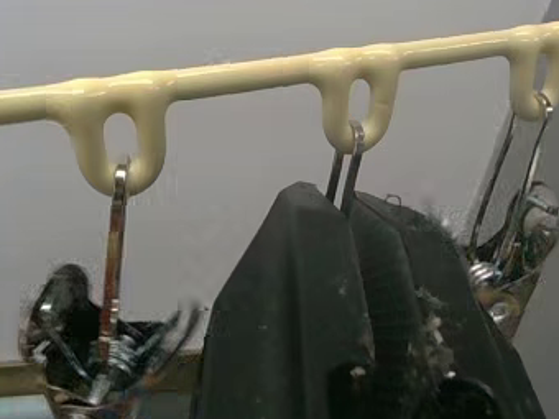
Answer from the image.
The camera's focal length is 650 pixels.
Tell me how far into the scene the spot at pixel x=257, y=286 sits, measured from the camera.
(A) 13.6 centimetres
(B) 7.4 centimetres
(B)
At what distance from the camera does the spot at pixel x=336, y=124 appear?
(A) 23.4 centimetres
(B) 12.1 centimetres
(B)
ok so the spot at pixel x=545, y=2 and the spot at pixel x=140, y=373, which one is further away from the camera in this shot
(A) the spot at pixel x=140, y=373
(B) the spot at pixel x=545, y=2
(B)
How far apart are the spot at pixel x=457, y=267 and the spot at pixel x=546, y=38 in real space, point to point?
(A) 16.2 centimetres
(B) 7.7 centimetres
(B)
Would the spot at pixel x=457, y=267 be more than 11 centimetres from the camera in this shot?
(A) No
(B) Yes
(A)
